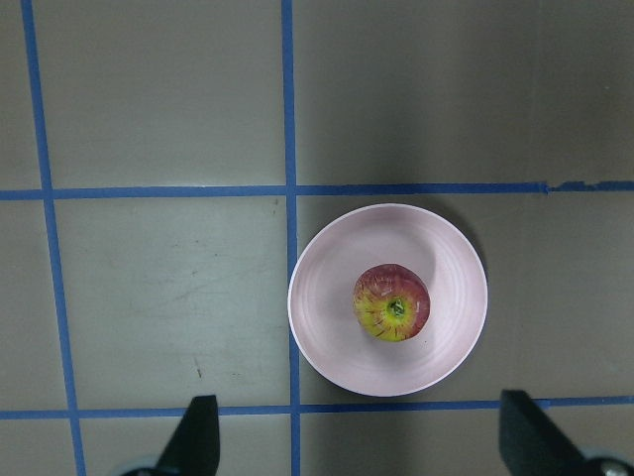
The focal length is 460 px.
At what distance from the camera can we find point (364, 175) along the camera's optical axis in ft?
1.510

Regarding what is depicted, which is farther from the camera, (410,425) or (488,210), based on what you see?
(410,425)

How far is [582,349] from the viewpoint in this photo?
1.640ft

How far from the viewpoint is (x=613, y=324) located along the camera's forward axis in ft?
1.624

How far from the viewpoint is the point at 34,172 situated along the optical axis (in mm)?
452

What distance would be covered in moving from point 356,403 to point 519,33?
0.413m

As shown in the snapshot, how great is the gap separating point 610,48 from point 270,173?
0.351 metres

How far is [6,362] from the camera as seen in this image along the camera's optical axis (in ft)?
1.602

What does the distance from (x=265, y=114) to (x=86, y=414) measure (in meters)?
0.378

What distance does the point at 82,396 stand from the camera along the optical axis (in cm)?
49.8

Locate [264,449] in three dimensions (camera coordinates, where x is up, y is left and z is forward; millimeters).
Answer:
(-239, 65, 515)

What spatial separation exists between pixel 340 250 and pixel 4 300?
0.354 metres

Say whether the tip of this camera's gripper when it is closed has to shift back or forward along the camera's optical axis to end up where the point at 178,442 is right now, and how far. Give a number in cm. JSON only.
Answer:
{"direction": "back", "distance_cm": 4.2}

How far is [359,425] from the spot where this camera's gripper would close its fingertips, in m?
0.384

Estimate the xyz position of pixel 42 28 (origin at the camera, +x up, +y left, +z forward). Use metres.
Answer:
(0.196, 0.262, 0.428)

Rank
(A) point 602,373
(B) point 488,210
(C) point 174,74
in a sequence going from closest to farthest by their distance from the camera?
(C) point 174,74 < (B) point 488,210 < (A) point 602,373

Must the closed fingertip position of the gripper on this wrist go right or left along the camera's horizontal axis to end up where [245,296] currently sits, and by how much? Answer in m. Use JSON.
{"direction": "left", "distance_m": 0.092}

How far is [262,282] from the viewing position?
479 millimetres

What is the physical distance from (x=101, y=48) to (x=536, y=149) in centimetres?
43.3

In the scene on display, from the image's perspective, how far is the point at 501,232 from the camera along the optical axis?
1.552 feet

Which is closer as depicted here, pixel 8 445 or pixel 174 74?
pixel 174 74

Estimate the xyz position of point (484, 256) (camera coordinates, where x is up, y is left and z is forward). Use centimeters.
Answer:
(-2.0, -17.0, 47.7)

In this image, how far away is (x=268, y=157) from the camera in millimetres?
455

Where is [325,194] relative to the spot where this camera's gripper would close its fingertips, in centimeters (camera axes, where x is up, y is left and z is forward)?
(10.1, 0.8, 30.3)

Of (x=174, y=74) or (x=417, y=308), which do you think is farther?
(x=174, y=74)

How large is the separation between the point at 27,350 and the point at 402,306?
39.8cm

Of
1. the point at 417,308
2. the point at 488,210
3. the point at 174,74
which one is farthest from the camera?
the point at 488,210
